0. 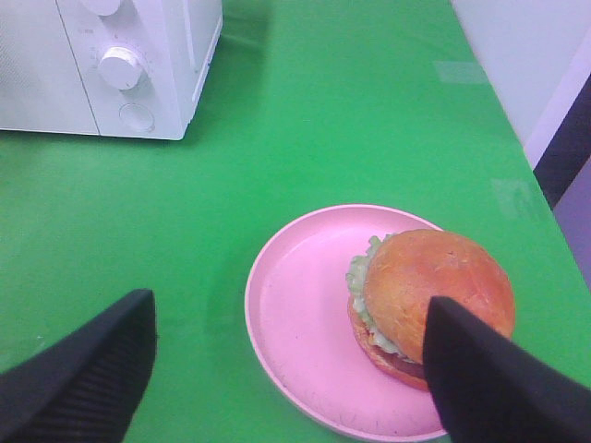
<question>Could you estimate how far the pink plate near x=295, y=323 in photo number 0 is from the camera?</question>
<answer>15.0 inches.</answer>
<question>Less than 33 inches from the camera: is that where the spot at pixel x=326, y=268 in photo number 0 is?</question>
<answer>Yes.</answer>
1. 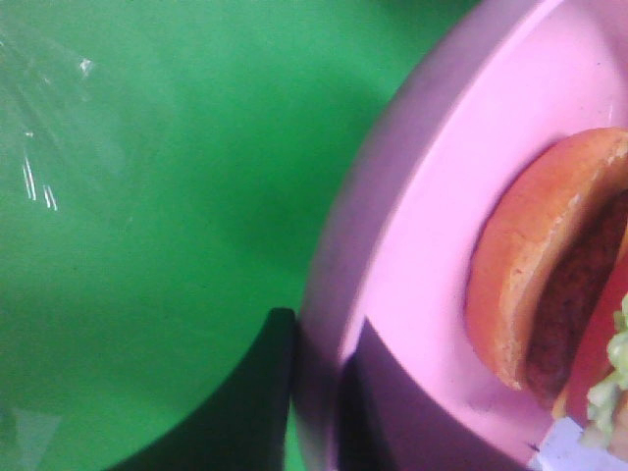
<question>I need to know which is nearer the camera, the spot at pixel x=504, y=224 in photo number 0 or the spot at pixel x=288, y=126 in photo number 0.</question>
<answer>The spot at pixel x=504, y=224 in photo number 0.</answer>
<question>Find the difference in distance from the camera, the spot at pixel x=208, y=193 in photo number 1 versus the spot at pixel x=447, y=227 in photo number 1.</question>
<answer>3.6 inches.</answer>
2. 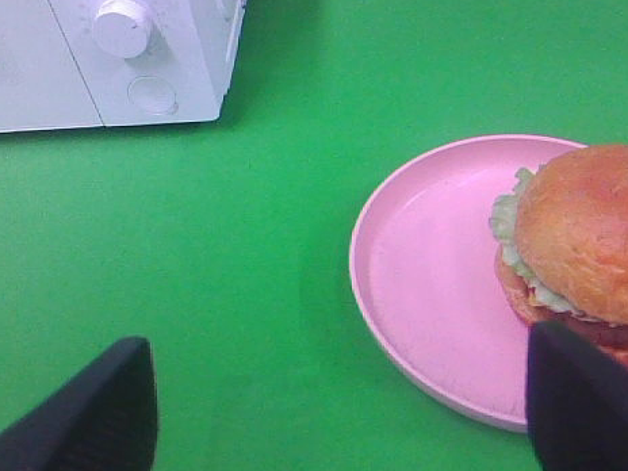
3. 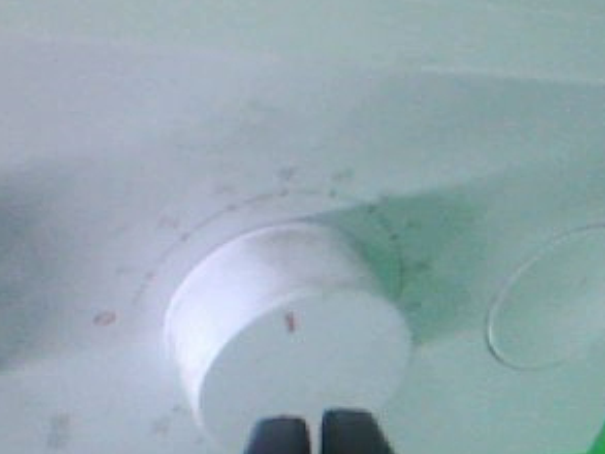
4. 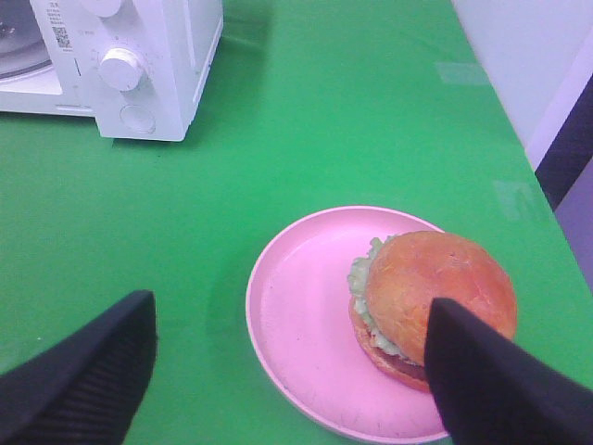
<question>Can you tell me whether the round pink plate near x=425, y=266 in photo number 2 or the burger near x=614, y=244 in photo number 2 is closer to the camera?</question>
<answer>The burger.</answer>
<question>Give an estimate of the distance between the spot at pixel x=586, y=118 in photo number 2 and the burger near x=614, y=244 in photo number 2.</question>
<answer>8.8 inches.</answer>
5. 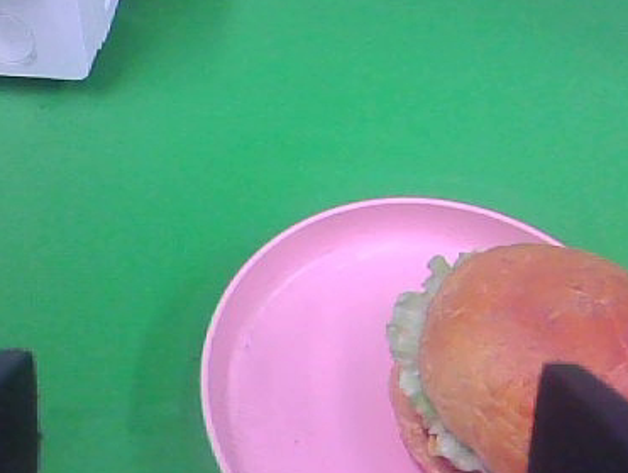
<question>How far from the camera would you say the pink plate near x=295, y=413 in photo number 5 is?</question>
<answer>15.3 inches.</answer>
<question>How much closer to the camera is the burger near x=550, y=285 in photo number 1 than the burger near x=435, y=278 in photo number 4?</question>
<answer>5.5 inches.</answer>
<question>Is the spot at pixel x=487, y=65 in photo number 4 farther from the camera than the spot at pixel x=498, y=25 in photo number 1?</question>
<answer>Yes.</answer>
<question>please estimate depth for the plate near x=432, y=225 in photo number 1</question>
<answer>5.4 inches.</answer>
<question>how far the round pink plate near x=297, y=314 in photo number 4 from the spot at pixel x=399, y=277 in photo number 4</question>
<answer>4.5 inches.</answer>
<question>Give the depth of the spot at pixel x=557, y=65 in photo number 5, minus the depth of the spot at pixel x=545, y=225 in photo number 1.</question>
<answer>16.3 inches.</answer>
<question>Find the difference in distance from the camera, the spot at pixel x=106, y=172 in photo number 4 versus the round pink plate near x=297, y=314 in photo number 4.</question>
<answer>4.3 inches.</answer>
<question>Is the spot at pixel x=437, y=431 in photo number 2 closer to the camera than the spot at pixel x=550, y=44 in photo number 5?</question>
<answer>Yes.</answer>
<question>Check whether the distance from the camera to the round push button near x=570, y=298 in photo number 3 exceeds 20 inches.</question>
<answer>No.</answer>
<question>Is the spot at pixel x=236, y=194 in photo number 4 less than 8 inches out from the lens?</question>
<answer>No.</answer>
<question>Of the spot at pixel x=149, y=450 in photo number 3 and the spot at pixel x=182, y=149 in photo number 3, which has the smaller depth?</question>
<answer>The spot at pixel x=182, y=149 in photo number 3.</answer>
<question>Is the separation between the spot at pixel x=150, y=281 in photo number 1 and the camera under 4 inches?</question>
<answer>No.</answer>
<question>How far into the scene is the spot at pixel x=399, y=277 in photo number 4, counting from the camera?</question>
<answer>12.0 inches.</answer>
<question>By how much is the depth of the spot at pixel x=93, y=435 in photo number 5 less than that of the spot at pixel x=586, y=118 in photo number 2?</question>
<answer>5.1 inches.</answer>
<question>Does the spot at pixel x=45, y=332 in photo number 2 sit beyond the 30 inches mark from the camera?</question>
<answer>No.</answer>
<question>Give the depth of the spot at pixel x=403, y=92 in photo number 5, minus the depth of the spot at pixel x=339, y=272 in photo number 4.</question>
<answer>4.5 inches.</answer>
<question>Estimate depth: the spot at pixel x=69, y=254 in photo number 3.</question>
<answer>5.7 inches.</answer>
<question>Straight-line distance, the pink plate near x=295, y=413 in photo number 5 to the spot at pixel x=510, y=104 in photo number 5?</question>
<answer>10.0 inches.</answer>
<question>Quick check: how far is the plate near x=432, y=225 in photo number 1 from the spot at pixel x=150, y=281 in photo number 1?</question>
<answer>5.7 inches.</answer>
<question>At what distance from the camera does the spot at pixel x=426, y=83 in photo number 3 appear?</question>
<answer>5.9 inches.</answer>
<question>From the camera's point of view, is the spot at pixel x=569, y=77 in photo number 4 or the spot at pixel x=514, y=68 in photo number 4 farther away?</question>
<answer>The spot at pixel x=514, y=68 in photo number 4.</answer>
